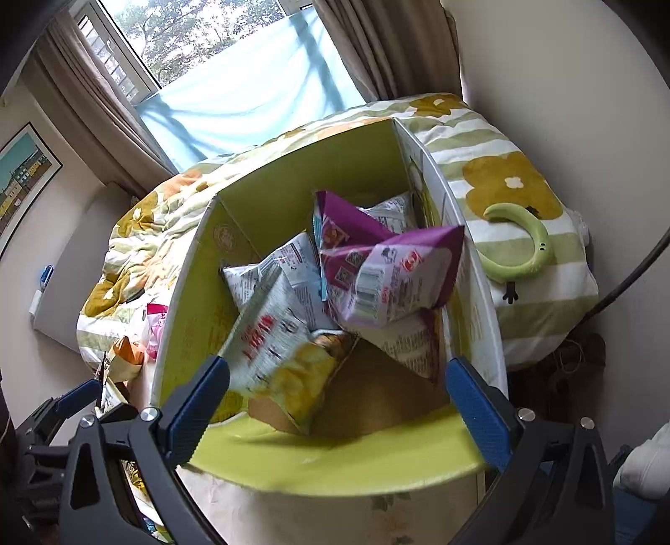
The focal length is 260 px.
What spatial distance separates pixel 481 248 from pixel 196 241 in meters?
0.474

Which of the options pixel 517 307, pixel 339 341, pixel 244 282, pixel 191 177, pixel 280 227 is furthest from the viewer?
pixel 191 177

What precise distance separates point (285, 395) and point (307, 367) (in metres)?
0.031

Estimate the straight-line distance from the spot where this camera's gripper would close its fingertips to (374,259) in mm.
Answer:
56

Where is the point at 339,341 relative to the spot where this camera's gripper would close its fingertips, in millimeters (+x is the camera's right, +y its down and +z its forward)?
(1, 7, 63)

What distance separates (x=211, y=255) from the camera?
0.862ft

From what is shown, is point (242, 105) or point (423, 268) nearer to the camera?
point (423, 268)

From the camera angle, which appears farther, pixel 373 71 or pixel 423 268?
pixel 373 71

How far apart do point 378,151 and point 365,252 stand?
17.1 centimetres

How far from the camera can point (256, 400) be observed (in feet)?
0.795

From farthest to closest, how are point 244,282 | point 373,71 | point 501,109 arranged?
point 373,71 → point 501,109 → point 244,282

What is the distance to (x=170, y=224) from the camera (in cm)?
99.0

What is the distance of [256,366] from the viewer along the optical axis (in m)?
0.185

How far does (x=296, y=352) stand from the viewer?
183 millimetres

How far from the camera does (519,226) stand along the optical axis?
0.419 m

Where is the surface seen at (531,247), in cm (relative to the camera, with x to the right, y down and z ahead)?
(37.8, -7.1, 39.0)

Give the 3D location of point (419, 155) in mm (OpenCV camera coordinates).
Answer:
(69, -108, 188)

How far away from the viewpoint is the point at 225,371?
10.0 cm

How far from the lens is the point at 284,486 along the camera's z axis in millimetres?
99

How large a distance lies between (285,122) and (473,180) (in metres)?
1.146

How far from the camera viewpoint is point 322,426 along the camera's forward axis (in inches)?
8.06

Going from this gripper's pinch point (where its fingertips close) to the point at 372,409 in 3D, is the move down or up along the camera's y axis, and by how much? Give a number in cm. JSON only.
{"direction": "down", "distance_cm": 7.0}

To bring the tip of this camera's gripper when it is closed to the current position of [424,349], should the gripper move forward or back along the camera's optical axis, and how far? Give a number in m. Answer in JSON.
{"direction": "forward", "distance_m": 0.027}

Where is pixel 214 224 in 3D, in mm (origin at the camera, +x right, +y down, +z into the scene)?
(-145, -71, 274)

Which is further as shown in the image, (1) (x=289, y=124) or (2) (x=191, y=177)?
(1) (x=289, y=124)

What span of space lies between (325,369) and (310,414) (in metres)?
0.049

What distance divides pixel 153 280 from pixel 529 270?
47.05 inches
